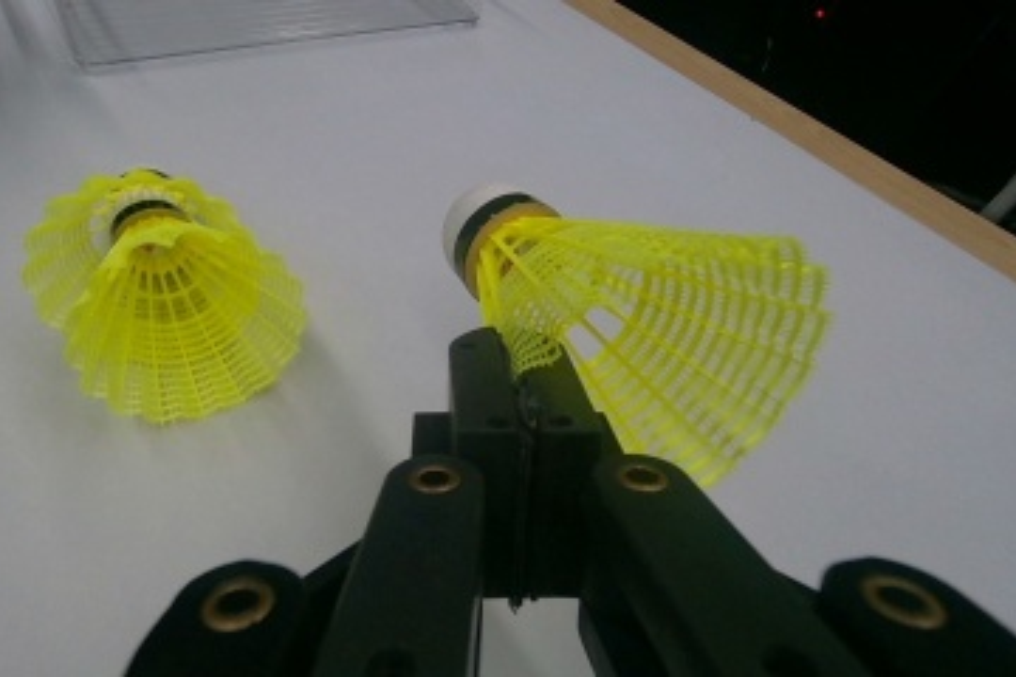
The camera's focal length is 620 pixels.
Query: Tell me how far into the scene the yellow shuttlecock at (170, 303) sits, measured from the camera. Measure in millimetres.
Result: Roughly 209 mm.
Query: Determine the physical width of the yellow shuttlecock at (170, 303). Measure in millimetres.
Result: Roughly 60 mm.
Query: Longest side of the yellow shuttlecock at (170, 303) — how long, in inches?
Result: Roughly 3.4 in.
